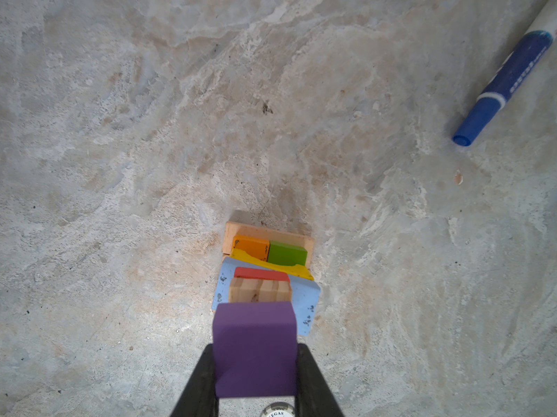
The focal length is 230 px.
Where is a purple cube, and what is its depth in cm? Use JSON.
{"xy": [254, 329], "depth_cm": 8.3}
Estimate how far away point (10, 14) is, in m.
0.190
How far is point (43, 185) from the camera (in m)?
0.204
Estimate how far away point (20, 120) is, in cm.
19.8
